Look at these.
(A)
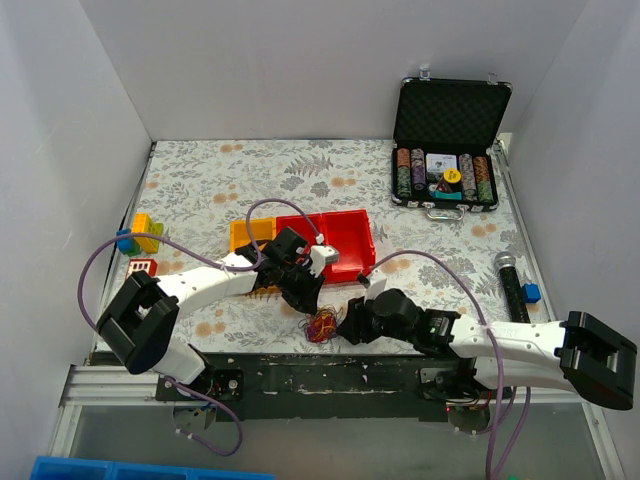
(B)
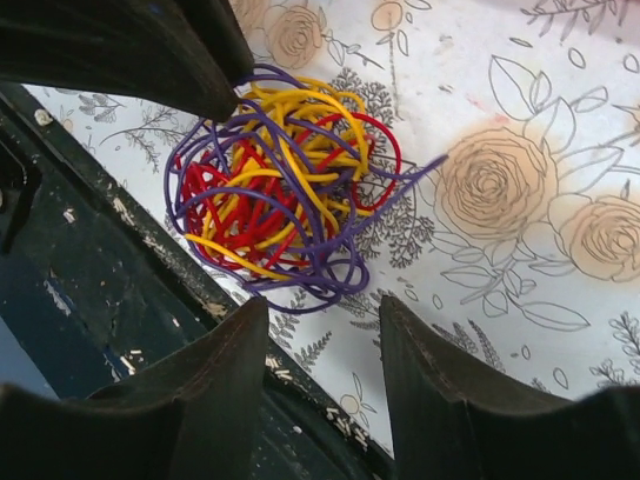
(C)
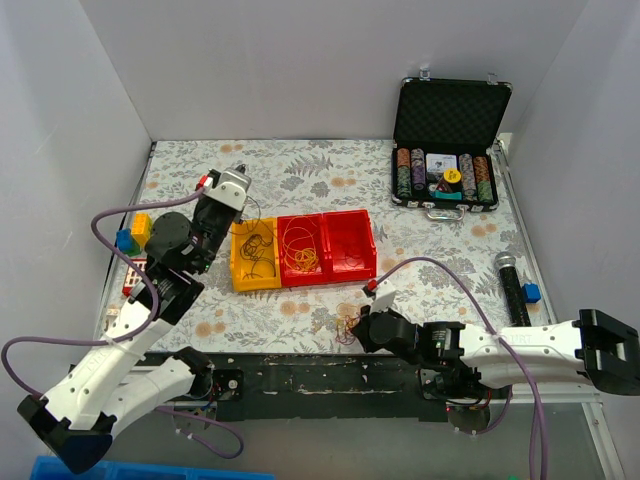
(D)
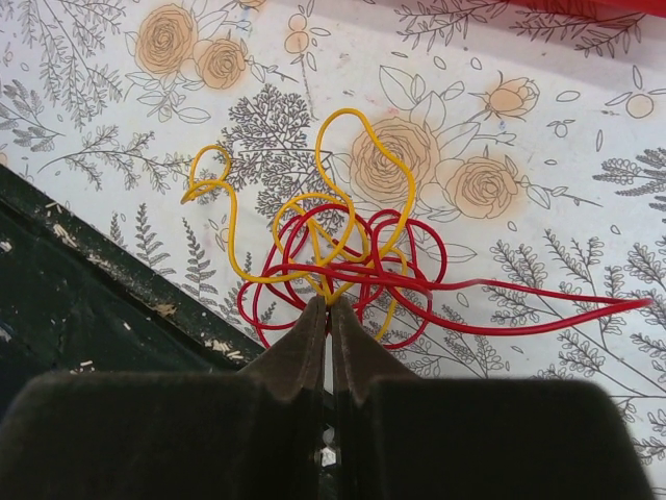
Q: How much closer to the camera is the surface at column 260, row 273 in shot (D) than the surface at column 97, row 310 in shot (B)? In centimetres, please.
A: 7.4
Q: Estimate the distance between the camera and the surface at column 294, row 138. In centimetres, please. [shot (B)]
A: 15.7
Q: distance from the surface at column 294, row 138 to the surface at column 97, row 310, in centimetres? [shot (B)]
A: 18.9
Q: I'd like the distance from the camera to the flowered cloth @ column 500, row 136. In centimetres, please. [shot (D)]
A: 17.2
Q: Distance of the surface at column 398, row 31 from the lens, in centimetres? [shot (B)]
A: 17.7
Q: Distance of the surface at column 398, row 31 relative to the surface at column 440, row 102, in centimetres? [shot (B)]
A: 3.4
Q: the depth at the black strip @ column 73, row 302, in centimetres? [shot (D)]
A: 24.5
